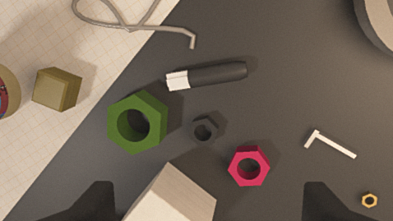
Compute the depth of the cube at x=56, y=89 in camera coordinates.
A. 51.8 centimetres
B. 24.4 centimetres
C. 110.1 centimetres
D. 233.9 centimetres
B
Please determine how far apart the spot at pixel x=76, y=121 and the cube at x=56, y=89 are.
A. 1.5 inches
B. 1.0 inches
A
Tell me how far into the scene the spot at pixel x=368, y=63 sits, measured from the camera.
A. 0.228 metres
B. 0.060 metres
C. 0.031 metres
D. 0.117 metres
A
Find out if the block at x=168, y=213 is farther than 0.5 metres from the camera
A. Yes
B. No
B
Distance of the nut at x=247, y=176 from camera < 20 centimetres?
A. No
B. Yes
A
